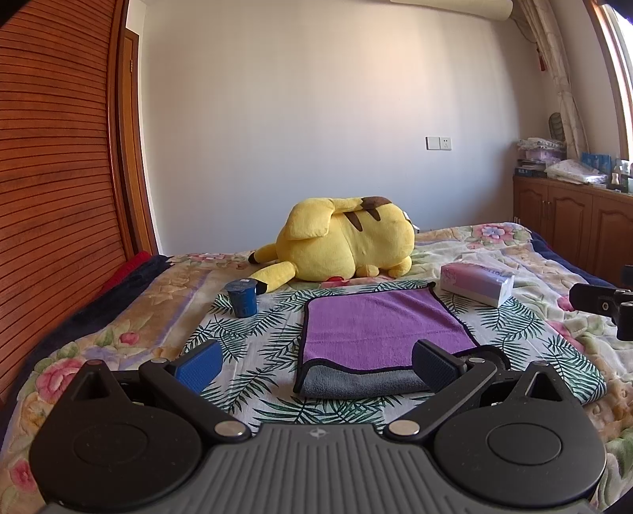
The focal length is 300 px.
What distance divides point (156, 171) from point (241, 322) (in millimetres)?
1651

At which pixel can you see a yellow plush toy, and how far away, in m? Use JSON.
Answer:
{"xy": [340, 241], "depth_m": 0.770}

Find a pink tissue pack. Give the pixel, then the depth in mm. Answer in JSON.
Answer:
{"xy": [477, 284], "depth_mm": 551}

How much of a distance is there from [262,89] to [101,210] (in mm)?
1277

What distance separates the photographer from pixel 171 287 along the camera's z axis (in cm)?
73.8

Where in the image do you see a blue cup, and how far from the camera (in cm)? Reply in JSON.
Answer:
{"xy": [242, 297], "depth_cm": 57.4}

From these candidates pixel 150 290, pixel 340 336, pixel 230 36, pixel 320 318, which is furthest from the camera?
pixel 230 36

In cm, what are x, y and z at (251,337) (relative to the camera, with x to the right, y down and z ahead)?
(-12.5, 11.4, 51.8)

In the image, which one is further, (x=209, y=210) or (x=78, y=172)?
(x=209, y=210)

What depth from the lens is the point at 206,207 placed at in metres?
1.771

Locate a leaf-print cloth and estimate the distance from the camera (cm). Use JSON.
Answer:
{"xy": [260, 339], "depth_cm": 51.0}

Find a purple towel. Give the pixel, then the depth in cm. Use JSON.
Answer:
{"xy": [379, 324], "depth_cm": 51.7}

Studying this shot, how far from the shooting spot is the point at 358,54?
4.699 ft

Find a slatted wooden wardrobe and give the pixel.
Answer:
[59,157]

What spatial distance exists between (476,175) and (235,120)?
1.573 metres

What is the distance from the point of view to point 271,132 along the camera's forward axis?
1.612 meters

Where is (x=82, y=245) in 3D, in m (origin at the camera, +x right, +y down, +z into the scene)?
(-0.649, -0.079, 0.605)

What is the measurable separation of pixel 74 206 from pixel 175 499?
85.4 centimetres

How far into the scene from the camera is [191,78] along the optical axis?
145.8 centimetres

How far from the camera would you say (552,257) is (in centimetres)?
79.2

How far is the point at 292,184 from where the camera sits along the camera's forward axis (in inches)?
67.95

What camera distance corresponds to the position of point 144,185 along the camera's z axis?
1636 millimetres

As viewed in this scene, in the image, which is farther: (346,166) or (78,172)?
(346,166)
